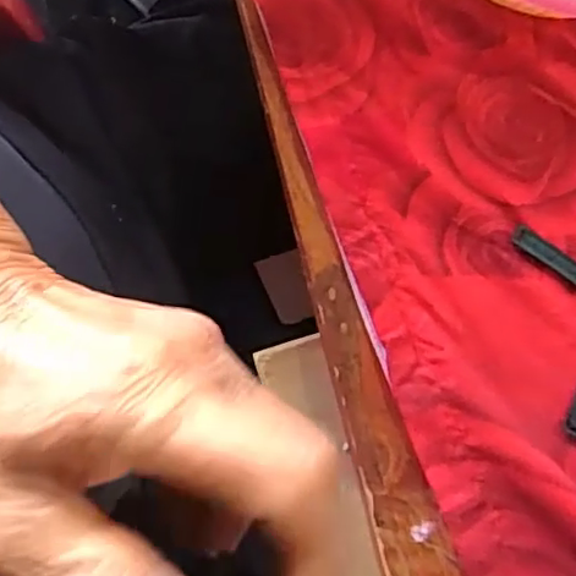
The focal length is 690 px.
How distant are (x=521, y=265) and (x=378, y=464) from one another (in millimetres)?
118

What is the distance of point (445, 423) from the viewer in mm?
341

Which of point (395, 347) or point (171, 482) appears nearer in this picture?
point (171, 482)

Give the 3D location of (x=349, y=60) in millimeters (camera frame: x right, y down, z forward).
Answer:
(31, -116, 342)

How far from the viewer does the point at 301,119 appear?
33.9 centimetres

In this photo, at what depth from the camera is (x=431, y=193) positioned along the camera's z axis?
34.5cm

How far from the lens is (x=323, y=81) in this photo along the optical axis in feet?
1.117

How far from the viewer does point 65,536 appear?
17.8 cm

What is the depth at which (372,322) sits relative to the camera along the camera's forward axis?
1.110 ft

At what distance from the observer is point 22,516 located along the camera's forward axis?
17.6 cm

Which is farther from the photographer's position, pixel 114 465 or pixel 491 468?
pixel 491 468

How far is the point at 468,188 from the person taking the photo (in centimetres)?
35.0

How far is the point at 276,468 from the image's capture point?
16.3cm

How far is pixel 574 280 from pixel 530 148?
0.069 meters

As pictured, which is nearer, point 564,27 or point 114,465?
point 114,465

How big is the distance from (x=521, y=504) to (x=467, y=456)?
0.032 metres

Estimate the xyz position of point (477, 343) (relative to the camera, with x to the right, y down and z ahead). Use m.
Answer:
(0.090, 0.024, 0.350)

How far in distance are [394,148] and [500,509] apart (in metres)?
0.174

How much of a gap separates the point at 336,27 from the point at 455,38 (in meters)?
0.062

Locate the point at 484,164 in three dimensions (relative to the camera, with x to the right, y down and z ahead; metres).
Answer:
(0.099, -0.064, 0.352)

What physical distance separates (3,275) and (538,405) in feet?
0.850
